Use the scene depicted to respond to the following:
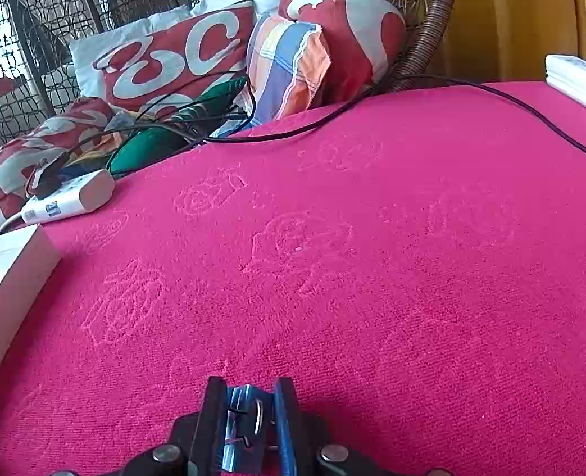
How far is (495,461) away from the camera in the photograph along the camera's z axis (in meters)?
0.087

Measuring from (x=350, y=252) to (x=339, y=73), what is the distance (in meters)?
0.216

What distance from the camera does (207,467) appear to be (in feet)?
0.213

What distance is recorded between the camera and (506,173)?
0.201 meters

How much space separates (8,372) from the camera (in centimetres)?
17.2

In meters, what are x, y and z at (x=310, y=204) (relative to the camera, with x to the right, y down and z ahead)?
(0.012, -0.021, 0.222)

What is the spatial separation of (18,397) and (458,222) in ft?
0.959

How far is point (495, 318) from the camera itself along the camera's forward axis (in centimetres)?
13.1

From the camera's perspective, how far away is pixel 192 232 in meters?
0.233

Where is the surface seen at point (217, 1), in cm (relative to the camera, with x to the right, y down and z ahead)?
(-16.1, -60.0, 70.5)

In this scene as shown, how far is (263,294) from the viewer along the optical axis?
174mm

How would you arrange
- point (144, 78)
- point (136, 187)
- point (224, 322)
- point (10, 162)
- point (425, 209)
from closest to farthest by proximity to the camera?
point (224, 322), point (425, 209), point (136, 187), point (10, 162), point (144, 78)

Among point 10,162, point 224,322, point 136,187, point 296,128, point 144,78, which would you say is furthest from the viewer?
point 144,78

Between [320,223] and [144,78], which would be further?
[144,78]

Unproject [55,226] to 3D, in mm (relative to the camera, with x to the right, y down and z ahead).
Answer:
(-262, -23, 323)

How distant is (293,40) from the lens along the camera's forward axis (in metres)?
0.331

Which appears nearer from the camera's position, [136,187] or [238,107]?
[136,187]

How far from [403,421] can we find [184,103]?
27.67 inches

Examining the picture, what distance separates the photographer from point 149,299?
0.193 metres

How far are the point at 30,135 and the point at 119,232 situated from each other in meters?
0.431

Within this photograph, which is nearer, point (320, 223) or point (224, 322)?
point (224, 322)

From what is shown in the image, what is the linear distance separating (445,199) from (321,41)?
20.4cm

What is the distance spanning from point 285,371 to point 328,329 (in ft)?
0.089
